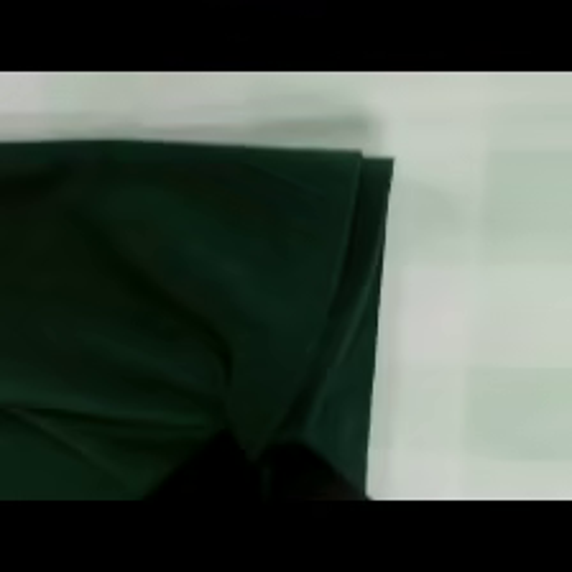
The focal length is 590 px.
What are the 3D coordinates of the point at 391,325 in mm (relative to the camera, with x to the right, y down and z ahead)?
(55, 3, 223)

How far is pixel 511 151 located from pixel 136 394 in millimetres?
161

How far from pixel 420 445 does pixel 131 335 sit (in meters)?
0.123

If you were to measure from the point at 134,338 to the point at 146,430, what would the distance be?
0.038 meters

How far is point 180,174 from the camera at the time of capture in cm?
21.5

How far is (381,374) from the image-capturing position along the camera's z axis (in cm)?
22.9

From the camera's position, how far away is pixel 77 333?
0.227 meters

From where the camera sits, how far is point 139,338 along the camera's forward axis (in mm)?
226

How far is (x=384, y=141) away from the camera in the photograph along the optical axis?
0.205 meters

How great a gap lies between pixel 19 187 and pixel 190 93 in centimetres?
7.4

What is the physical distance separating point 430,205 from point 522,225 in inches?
1.26

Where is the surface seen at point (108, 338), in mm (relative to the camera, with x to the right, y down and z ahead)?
(-54, 8, 226)

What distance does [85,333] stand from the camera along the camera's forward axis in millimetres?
227

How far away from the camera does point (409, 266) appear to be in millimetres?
215

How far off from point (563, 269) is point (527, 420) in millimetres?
59

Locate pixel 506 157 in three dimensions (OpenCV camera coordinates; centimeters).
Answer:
(8.8, -5.5, 19.9)

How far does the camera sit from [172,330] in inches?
8.85

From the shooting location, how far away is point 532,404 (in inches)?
8.80
